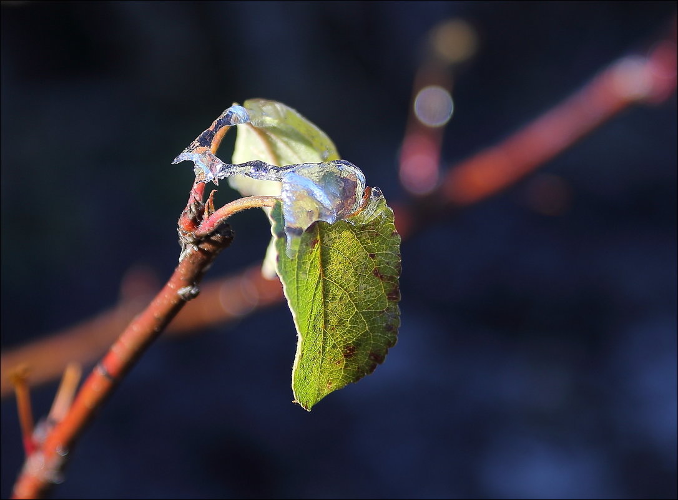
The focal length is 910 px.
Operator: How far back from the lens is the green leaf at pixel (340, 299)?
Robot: Around 5 inches.
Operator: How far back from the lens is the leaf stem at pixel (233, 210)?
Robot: Around 5 inches.
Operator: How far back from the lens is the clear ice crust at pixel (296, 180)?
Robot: Around 5 inches.
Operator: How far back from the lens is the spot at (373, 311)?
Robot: Around 5 inches.
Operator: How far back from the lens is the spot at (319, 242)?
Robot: Around 5 inches.
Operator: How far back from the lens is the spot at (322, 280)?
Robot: Around 5 inches.
